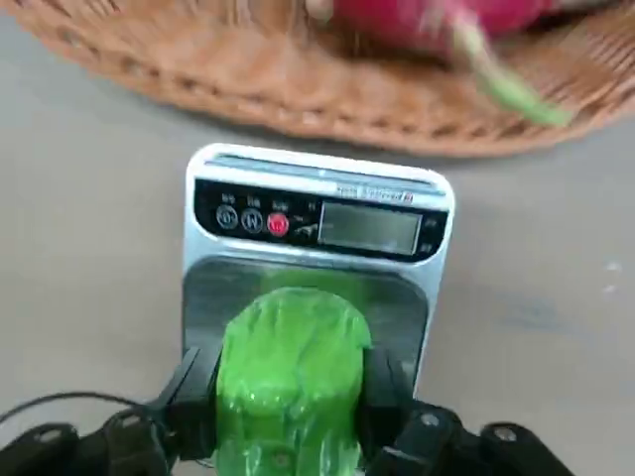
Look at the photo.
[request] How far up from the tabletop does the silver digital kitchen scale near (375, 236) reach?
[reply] Its top is 2.9 centimeters up.
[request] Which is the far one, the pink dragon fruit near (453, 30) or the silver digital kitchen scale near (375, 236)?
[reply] The silver digital kitchen scale, by depth.
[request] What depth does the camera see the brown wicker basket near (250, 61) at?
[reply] It's about 17.2 centimeters away.
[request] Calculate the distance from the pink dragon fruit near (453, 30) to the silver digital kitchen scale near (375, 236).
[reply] About 11.1 centimeters apart.
